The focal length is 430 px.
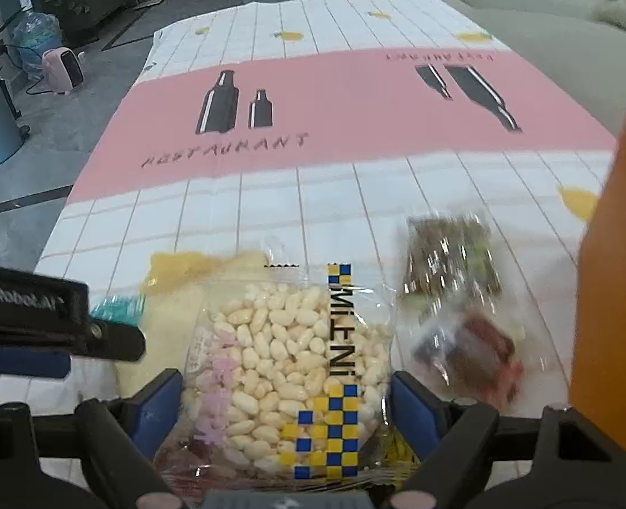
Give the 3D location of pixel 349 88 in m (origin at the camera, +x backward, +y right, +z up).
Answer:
(-0.473, 0.043, 0.190)

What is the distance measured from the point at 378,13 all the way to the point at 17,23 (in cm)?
229.2

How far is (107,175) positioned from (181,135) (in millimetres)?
88

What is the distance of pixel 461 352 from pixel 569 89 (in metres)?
0.460

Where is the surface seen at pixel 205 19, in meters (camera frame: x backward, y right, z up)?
(-0.805, -0.219, 0.499)

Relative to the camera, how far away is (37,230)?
1.010 meters

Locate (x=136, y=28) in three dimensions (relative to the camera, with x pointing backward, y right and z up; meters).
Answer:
(-2.467, -1.161, 1.539)

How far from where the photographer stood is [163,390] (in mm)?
106

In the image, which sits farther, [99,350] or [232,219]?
[232,219]

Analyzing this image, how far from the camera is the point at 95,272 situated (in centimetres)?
30.1

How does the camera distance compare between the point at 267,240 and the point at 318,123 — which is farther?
the point at 318,123

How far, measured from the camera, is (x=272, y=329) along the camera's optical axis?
0.412ft

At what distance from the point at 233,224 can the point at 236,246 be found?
25 mm

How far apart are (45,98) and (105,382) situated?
212.5cm

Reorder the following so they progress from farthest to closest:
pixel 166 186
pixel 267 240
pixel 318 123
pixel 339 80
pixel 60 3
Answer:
pixel 60 3 > pixel 339 80 > pixel 318 123 > pixel 166 186 > pixel 267 240

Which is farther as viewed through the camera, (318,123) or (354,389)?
(318,123)

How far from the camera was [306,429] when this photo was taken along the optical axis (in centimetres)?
11.0

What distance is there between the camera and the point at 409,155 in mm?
367

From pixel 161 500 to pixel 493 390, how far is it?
18.8 cm

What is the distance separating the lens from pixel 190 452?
11.0 centimetres

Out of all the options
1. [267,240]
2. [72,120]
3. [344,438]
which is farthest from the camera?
[72,120]

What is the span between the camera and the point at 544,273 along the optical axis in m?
0.264

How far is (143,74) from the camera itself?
1.973 ft
